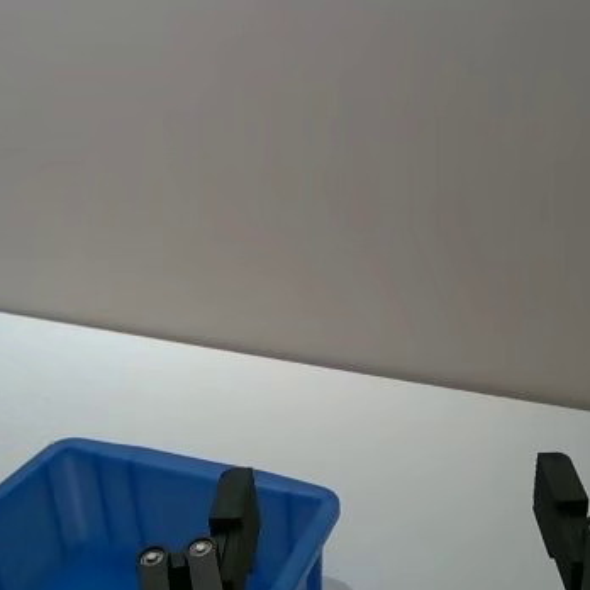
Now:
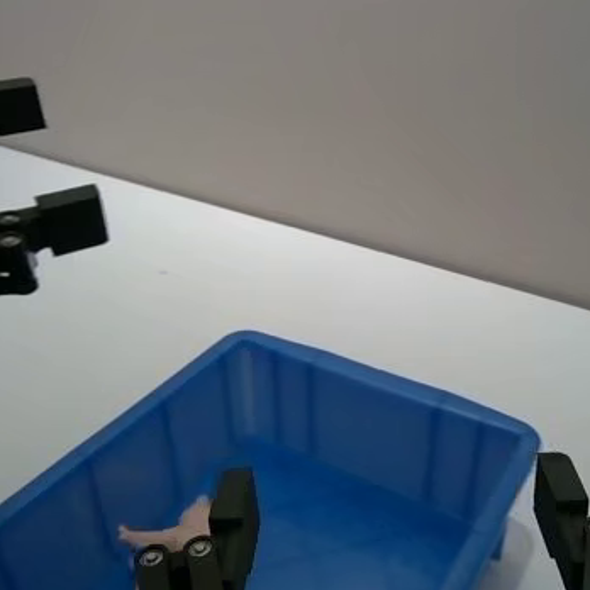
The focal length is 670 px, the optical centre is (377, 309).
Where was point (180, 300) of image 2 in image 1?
[16, 419]
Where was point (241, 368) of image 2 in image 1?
[66, 475]
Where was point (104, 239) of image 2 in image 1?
out of view
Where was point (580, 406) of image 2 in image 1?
[400, 469]
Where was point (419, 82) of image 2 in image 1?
[234, 193]
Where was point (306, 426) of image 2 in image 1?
[134, 523]
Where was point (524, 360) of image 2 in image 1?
[351, 434]
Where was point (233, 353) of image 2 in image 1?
[55, 461]
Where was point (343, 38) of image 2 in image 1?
[161, 159]
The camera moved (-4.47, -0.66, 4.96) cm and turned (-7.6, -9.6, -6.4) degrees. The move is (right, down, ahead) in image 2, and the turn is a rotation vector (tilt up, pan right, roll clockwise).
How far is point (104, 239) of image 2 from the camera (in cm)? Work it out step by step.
Match in image 1: out of view, so can't triangulate
Depth by eye: about 21.3 cm
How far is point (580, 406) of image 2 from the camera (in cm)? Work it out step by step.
Match in image 1: (400, 469)
Lens distortion: small
Without the rotation = (400, 469) rotated by (7.6, 9.6, 6.4) degrees = (499, 387)
Disparity in x = 499 - 580 = -81 px
Pixels from centre = 499 - 377 = 122 px
Depth = (focal length * move right - pixels from centre * move ahead) / disparity = (670 * (-4.47) - 122 * 4.96) / (-81) = (-2994.9 - 605.12) / (-81) = -3600.02 / (-81) = 44.4 cm
